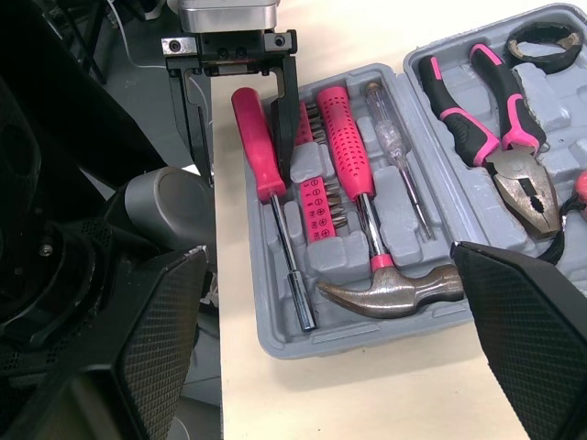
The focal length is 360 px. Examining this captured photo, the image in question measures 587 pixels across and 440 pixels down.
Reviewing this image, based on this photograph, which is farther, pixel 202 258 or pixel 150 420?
pixel 202 258

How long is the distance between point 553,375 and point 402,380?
4.83 inches

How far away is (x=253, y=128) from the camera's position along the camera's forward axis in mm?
244

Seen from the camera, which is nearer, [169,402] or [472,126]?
[169,402]

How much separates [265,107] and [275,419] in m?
0.212

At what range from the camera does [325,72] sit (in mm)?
304

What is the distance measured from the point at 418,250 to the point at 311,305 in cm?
6.5

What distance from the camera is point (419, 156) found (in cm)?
21.8

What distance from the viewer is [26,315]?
9.31 inches

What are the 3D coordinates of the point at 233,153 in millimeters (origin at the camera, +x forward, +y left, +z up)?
(283, 49, 55)

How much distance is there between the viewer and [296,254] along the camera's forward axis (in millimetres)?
217

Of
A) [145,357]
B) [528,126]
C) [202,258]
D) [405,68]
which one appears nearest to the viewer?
[145,357]

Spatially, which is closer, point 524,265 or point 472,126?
point 524,265

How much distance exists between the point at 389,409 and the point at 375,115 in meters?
0.183

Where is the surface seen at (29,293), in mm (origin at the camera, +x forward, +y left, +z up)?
(236, 175, -46)

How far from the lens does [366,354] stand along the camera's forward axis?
0.613 ft

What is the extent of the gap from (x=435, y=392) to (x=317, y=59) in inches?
10.73

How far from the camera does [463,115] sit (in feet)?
0.730

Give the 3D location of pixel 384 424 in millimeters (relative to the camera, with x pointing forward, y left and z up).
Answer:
(167, -41, -93)

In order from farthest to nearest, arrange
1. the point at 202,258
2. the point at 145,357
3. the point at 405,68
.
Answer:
the point at 405,68
the point at 202,258
the point at 145,357

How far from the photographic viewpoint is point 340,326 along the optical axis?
0.187 m

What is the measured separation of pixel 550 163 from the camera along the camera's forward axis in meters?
0.201

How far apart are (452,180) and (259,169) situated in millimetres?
118
